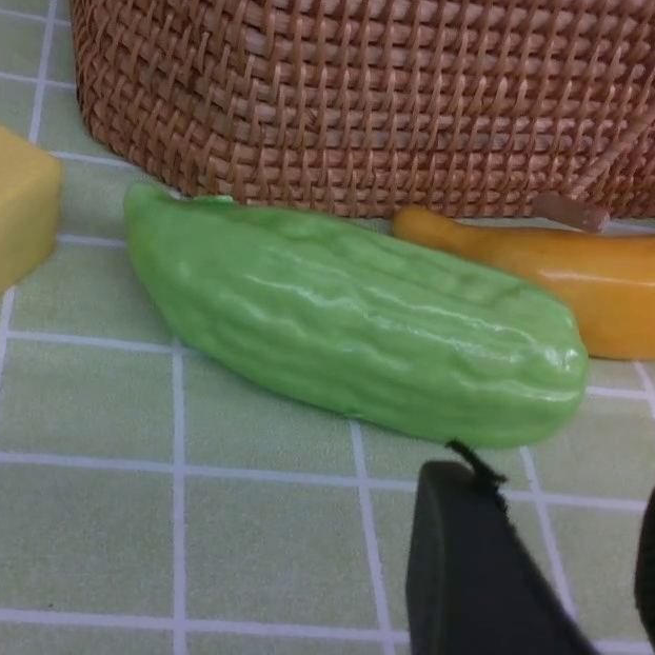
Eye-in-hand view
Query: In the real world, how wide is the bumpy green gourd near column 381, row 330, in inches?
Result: I'd estimate 1.9 inches.
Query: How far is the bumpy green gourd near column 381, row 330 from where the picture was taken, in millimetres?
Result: Close to 230 millimetres.
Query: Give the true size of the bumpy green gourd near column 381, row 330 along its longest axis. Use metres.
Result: 0.123 metres end to end.
